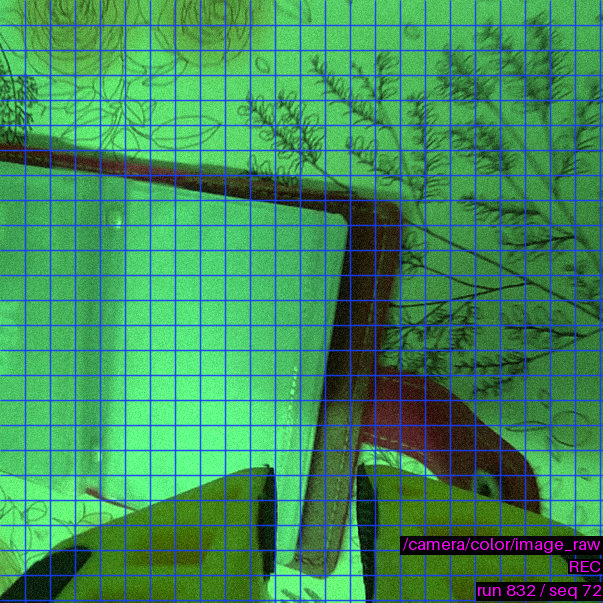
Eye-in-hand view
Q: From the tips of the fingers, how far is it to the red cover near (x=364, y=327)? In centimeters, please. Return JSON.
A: {"estimate_cm": 4.4}
